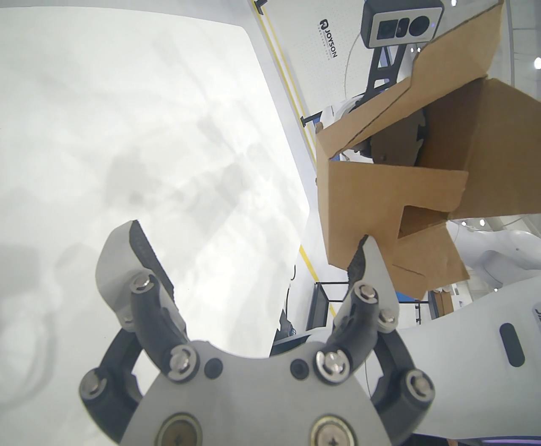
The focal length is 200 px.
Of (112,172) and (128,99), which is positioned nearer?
(112,172)

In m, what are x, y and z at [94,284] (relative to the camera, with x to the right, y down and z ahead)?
(-0.151, 0.053, 0.179)

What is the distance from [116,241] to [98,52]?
261 mm

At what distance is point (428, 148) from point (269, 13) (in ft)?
10.534

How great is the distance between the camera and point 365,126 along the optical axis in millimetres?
96

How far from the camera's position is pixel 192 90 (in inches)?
12.72

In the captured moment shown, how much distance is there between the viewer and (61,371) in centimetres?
14.6

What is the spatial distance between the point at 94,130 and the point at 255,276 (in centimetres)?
33.2

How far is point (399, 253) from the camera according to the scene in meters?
0.129

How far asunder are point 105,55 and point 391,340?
1.156 ft

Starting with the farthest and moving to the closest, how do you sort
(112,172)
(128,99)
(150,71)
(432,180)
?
(150,71)
(128,99)
(112,172)
(432,180)

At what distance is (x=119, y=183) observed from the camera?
8.31 inches

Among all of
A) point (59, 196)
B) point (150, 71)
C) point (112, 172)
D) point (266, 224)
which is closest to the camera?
point (59, 196)

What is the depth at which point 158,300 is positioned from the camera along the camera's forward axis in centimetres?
7.1

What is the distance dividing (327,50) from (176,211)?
2910 mm

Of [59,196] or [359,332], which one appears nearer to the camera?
[359,332]

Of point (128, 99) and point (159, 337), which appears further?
point (128, 99)

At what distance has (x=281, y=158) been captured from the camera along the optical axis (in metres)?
0.608

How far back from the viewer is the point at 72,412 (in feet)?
0.473

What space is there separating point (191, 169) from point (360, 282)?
0.922ft

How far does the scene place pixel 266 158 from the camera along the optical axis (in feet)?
1.705

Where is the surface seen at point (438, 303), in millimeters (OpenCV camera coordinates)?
(1410, 603, 1505)

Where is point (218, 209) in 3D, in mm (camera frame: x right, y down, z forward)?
(-67, -28, 341)
